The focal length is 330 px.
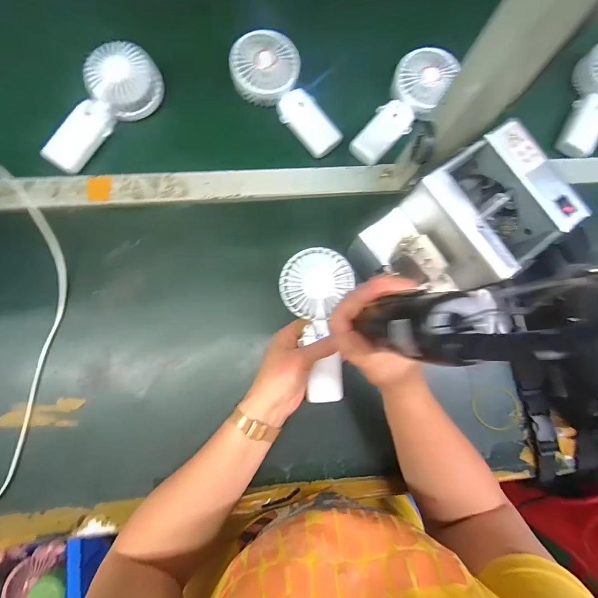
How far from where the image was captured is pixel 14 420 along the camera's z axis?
1.271 ft

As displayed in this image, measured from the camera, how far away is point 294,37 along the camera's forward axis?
29.17 inches

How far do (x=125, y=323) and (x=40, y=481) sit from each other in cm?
20.5

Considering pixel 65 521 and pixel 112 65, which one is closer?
pixel 65 521

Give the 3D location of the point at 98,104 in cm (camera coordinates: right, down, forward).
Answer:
(-26.0, -25.1, 42.4)

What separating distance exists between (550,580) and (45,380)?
53.2 centimetres

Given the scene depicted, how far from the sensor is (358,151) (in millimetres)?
458

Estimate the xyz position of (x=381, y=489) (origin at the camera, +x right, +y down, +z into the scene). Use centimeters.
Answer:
(10.3, 23.8, 40.9)

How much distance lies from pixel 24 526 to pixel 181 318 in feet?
0.94

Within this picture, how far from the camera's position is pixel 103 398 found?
400 mm

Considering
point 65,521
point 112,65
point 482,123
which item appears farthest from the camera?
point 112,65

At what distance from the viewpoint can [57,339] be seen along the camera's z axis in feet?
1.32

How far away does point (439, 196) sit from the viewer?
316mm

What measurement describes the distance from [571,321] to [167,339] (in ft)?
1.64

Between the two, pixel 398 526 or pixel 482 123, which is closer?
pixel 398 526

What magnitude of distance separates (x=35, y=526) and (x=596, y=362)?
2.212 feet

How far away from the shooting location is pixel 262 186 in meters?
0.45

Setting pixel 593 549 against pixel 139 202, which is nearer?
pixel 139 202

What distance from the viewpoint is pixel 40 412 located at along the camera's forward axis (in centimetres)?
39.4

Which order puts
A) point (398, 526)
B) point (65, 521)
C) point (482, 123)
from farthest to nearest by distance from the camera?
point (65, 521) → point (482, 123) → point (398, 526)

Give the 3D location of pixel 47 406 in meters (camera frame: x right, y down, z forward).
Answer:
(-0.303, 0.130, 0.394)

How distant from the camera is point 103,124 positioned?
43.1cm

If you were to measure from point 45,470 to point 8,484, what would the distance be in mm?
40
